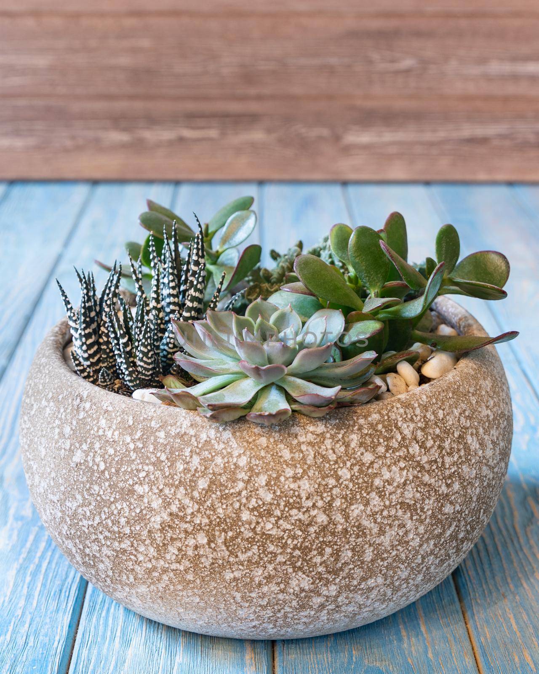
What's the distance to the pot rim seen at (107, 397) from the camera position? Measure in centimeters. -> about 43.9 cm
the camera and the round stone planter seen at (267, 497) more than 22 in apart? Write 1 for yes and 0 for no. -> 0
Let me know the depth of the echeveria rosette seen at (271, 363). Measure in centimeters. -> about 43.2 cm
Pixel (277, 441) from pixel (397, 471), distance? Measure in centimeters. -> about 5.0 cm
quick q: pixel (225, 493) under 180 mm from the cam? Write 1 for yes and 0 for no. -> 0
